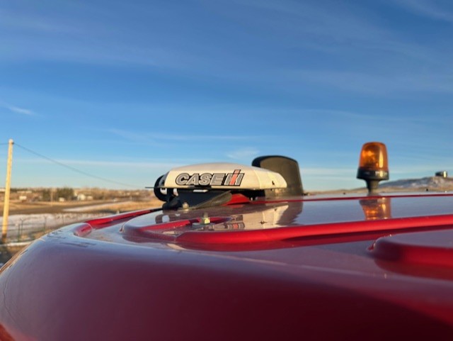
**How far away from the viewer does the amber beacon light sit? Reply in plain English.**
Roughly 2.8 metres.

**In this picture, how far from the camera is the case ih logo? Reply in plain English.**
It's 2.0 metres away.

**Tell me if the amber beacon light is wider than 0.07 metres. Write 1 for yes and 0 for no.**
1

**What would a ruler say the amber beacon light is, lengthwise? Reply in plain English.**
0.2 metres.

**What is the real-world size of the case ih logo at its longest? Reply in plain English.**
It's about 0.2 metres long.

